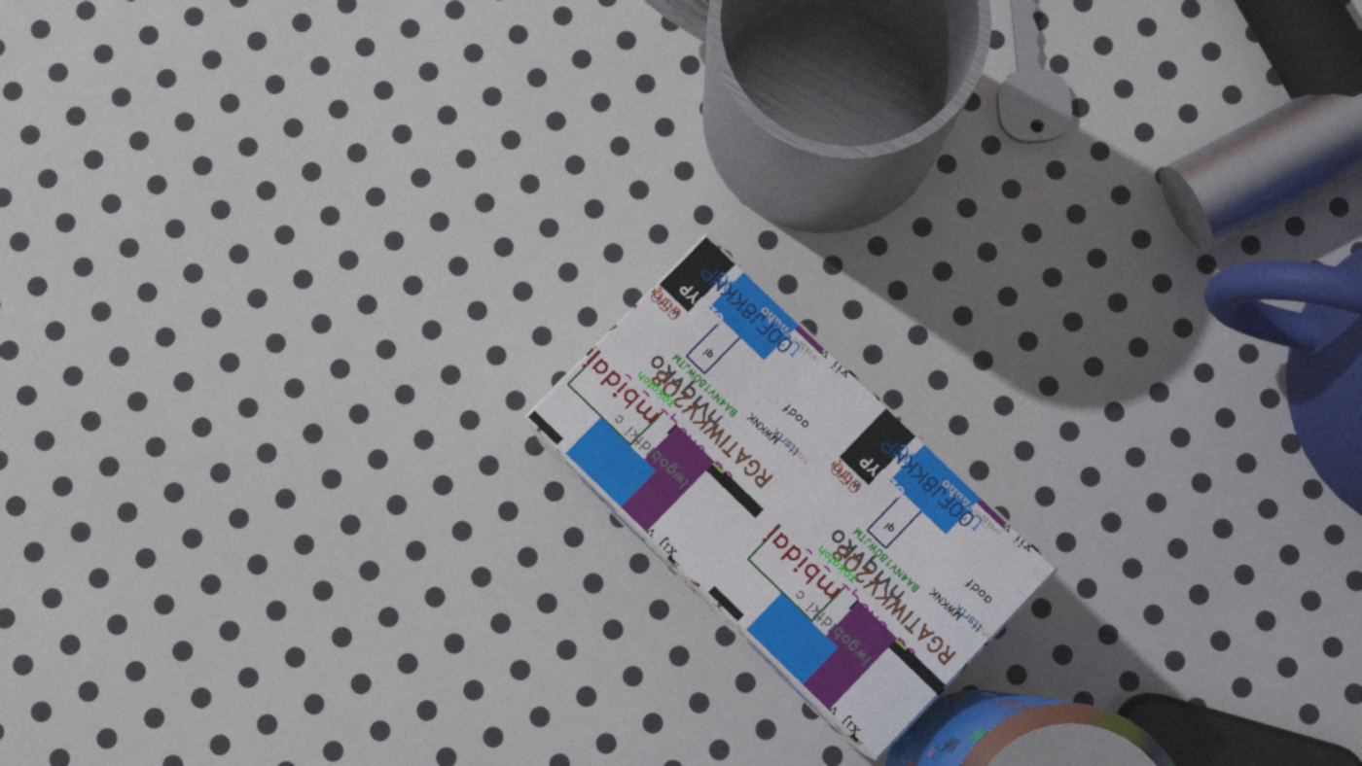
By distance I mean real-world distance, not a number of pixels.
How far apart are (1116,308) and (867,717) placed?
0.157 metres

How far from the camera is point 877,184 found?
520 millimetres

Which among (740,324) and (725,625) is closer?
(740,324)

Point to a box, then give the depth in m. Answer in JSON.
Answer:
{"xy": [789, 498], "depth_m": 0.489}

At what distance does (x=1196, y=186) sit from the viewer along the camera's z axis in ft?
1.809

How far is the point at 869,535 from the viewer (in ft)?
1.602

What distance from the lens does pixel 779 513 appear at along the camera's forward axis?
19.25 inches

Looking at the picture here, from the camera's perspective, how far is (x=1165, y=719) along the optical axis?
0.551 meters

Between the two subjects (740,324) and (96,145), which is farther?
(96,145)

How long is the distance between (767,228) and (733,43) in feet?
0.174

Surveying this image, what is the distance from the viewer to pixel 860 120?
1.890 ft

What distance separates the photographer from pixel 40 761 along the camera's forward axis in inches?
21.90

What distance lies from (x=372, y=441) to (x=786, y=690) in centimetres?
13.5

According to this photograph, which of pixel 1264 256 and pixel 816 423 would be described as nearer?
pixel 816 423

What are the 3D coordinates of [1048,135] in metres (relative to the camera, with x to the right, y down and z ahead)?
(0.104, -0.070, 0.576)

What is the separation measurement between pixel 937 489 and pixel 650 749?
12.3 cm

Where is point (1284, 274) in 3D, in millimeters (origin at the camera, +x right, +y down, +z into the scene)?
(147, -26, 495)

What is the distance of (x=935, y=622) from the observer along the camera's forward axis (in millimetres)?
486
